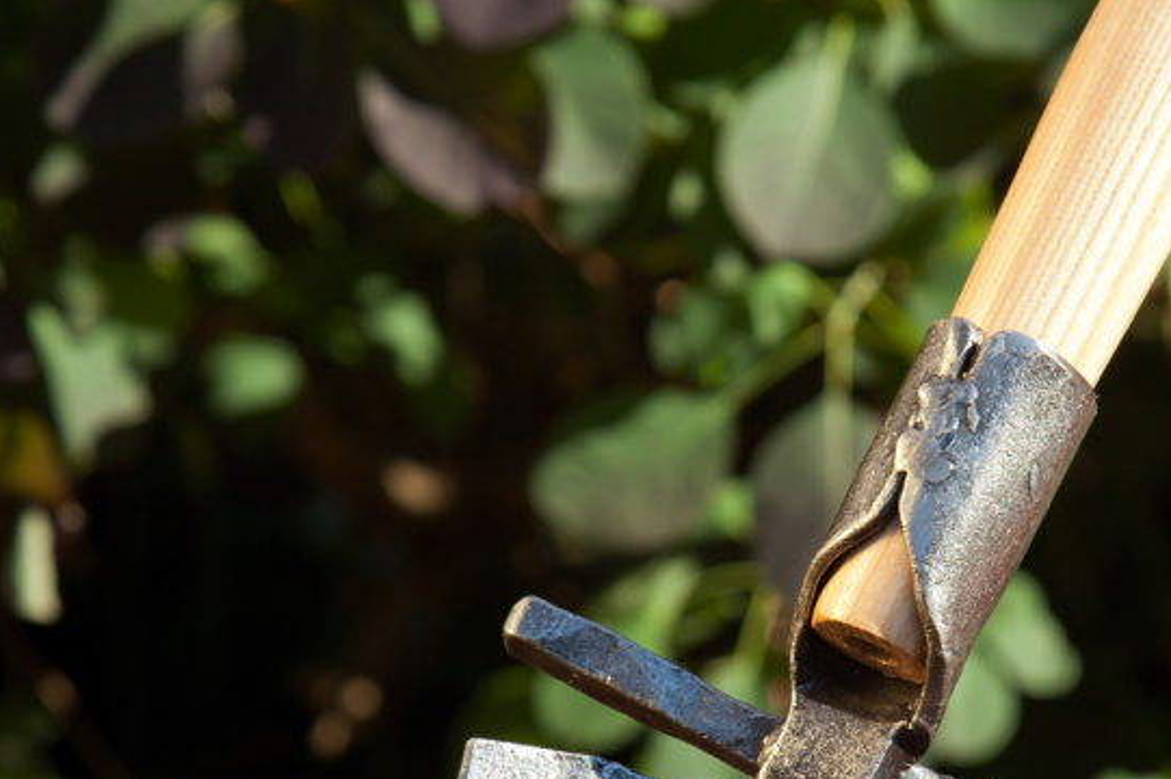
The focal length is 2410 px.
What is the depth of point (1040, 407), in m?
0.560
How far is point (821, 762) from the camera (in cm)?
56.9
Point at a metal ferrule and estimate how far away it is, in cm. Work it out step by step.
Position in the image: (949, 507)
Edge pixels: (862, 710), (1022, 334)
Size in pixels = √((1022 - 862)² + (710 - 334)²) = 409 px
Actual size ≈ 9.5 cm
Distance from the camera = focal length · actual size / size in pixels = 2410 · 9.5 / 409 = 56.0 cm
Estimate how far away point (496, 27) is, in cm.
74.1
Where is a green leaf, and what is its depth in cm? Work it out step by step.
Position in the image: (810, 159)
Edge pixels: (801, 260), (832, 31)
Size in pixels = √((832 - 801)² + (260 - 31)²) = 231 px
Actual size ≈ 7.9 cm
Distance from the camera = focal length · actual size / size in pixels = 2410 · 7.9 / 231 = 82.4 cm
